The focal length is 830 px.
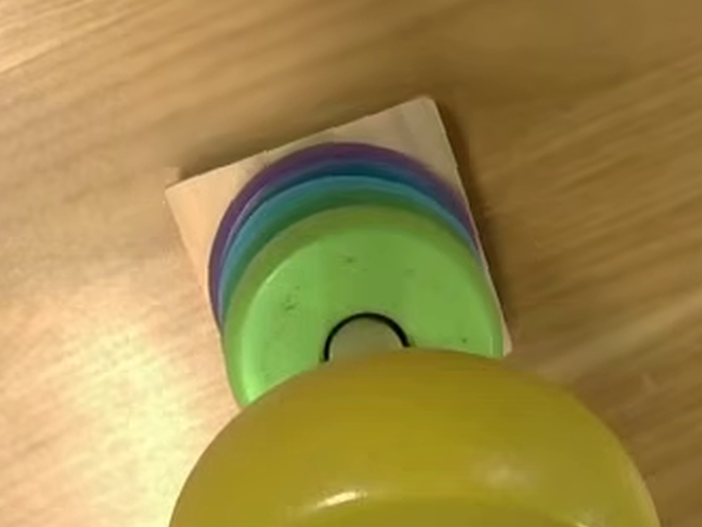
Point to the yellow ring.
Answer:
(402, 462)

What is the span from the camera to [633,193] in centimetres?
27.2

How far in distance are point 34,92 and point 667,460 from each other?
243mm

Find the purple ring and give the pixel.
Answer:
[339, 153]

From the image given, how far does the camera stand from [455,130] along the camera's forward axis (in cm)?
26.6

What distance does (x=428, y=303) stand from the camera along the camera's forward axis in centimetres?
15.8

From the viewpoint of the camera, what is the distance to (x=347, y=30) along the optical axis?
260mm

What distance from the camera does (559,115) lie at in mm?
267

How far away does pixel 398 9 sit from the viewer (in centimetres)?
26.0

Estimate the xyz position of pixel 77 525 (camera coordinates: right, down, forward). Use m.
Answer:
(-0.093, 0.089, 0.281)

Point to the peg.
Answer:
(366, 339)

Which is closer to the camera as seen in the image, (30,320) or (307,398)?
(307,398)

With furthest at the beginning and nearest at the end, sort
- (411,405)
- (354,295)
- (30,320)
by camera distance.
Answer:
(30,320)
(354,295)
(411,405)

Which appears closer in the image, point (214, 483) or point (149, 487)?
point (214, 483)

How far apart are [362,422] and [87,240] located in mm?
215

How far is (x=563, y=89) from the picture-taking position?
26.6 cm

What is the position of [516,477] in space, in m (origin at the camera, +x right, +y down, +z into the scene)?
(0.014, 0.017, 0.066)

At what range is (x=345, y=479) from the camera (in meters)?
0.066

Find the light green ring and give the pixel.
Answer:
(326, 284)

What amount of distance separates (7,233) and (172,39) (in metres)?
0.079

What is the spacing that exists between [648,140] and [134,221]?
16.7 cm
